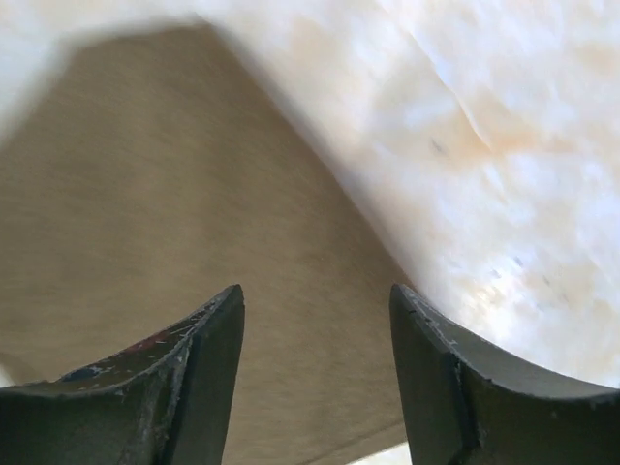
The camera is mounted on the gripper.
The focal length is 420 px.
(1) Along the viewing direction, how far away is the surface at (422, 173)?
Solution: It's about 20.4 cm away.
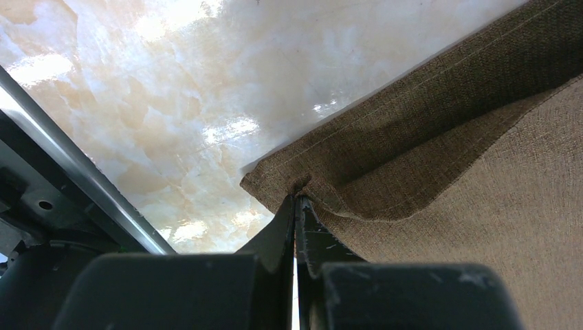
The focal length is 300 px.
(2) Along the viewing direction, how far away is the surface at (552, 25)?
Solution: It's about 12.4 cm away.
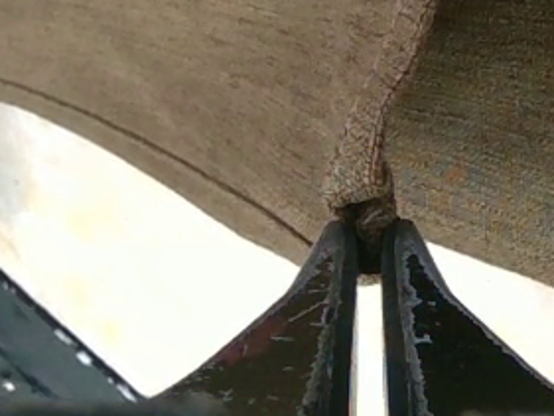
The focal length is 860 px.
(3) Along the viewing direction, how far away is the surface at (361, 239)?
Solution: It's about 13.3 cm away.
